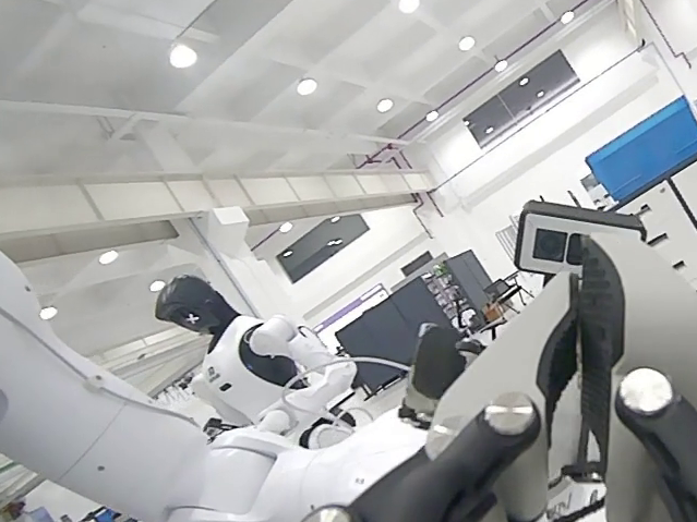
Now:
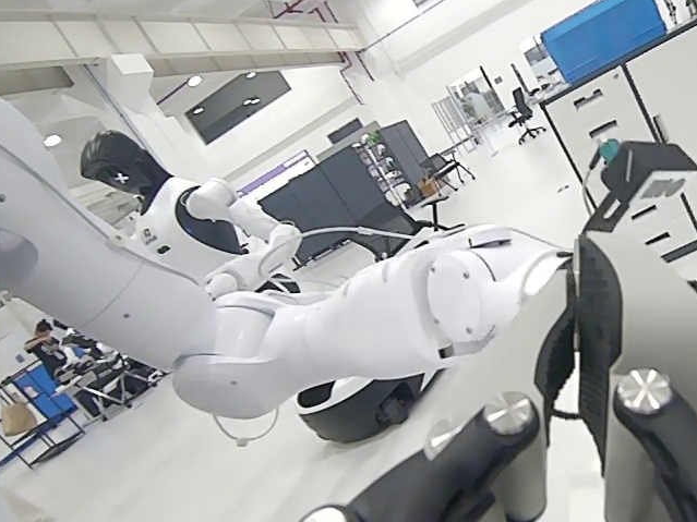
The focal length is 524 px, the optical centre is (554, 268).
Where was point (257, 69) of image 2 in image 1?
[341, 213]
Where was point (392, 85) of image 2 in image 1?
[459, 219]
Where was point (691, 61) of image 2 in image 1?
out of view
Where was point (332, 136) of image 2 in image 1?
[405, 269]
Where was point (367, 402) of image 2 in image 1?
out of view
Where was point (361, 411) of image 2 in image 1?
out of view
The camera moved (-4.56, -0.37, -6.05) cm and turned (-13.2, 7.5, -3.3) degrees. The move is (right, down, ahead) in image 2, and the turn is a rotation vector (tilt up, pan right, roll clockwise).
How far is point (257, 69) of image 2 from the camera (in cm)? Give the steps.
In image 1: (341, 213)
Lens distortion: too large to triangulate
Estimated depth ~ 613.4 cm
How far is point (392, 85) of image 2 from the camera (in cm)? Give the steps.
In image 1: (459, 219)
Lens distortion: small
With the camera's turn undone = (459, 219) rotated by (13.2, -7.5, 3.3) degrees = (386, 80)
Parallax in x = 386 - 392 = -6 px, too small to triangulate
Estimated depth ~ 654.7 cm
